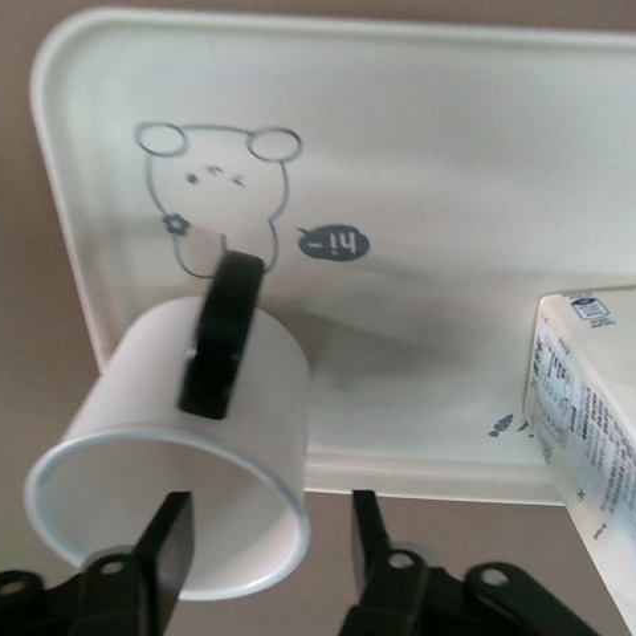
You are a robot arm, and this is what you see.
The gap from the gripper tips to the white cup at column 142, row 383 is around six centimetres.
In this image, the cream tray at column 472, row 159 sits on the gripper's right.
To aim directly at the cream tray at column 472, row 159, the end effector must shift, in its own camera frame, up.
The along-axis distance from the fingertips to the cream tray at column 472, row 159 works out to three centimetres.
